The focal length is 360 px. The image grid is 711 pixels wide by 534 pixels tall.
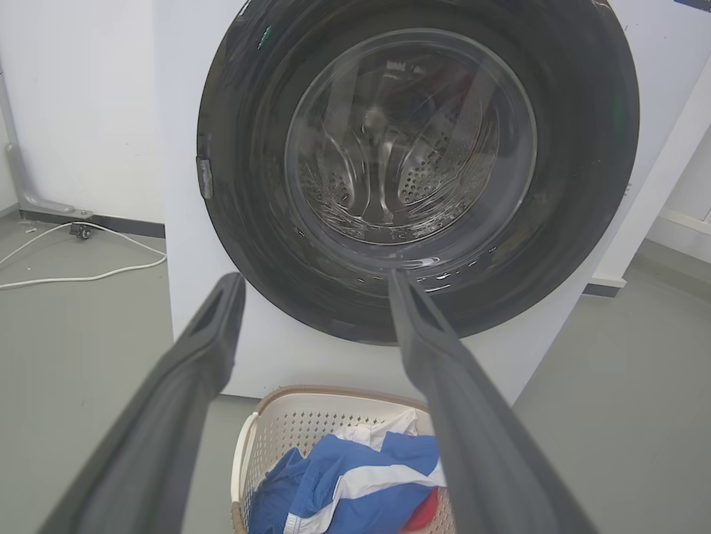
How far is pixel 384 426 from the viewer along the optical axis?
22.30 inches

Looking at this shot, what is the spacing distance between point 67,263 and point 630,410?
1466 mm

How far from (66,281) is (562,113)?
1.107 m

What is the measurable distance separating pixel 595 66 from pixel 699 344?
122.0 cm

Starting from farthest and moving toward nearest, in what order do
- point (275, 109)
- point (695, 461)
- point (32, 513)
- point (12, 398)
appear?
point (695, 461)
point (12, 398)
point (32, 513)
point (275, 109)

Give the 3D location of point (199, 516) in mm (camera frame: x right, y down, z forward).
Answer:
(-223, 358, 504)

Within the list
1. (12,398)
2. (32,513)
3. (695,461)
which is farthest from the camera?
(695,461)

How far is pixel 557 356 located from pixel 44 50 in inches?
61.04

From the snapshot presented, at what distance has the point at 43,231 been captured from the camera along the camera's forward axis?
3.440 ft

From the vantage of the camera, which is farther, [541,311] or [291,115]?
[541,311]

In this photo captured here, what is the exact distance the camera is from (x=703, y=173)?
4.962 ft

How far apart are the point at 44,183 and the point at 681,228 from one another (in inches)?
97.42

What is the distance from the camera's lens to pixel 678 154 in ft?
3.540

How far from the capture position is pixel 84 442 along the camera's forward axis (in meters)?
0.557

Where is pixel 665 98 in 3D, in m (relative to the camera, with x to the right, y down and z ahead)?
(0.353, -0.192, 0.411)

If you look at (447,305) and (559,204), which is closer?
(559,204)

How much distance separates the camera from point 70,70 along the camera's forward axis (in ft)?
2.846

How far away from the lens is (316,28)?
355 mm

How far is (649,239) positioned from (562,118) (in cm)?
164.5

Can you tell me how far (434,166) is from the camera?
48.7 centimetres

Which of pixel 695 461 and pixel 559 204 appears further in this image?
pixel 695 461

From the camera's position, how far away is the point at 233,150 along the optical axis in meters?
0.403

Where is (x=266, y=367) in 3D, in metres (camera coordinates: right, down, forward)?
(-0.153, 0.171, 0.615)
